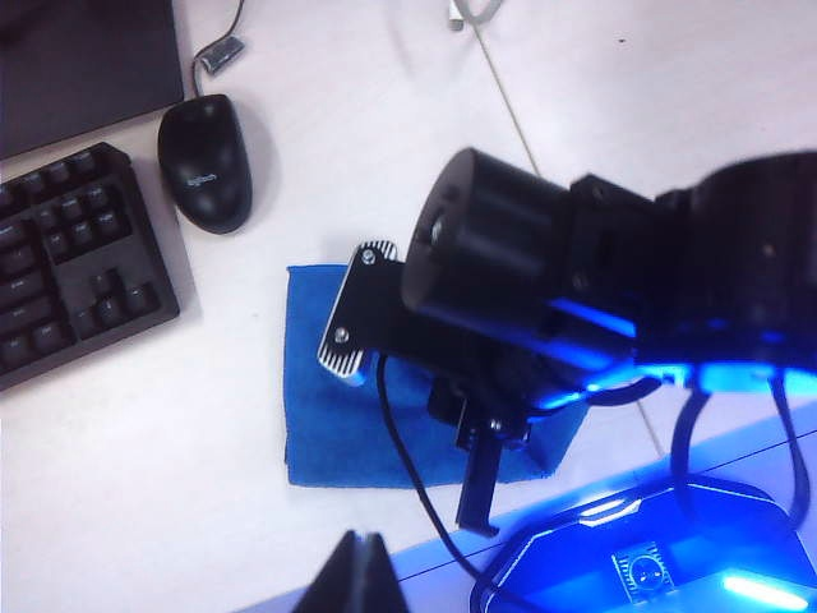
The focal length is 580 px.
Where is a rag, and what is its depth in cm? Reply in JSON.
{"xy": [332, 423], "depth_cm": 38.6}
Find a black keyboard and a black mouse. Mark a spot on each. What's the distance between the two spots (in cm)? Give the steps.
Black keyboard: at (63, 254), depth ≈ 40.6 cm
Black mouse: at (206, 158), depth ≈ 41.2 cm
Gap across the image ≈ 11.9 cm
Depth gap = 41.2 - 40.6 = 0.6 cm
Straight-line distance = sqrt(gap across the image^2 + depth gap^2) = sqrt(11.9^2 + 0.6^2) = 11.9 cm
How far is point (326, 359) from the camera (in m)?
0.295
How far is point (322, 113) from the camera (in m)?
0.450
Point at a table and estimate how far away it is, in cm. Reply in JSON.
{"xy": [153, 448], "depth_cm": 40.6}
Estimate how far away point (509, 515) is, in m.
0.377
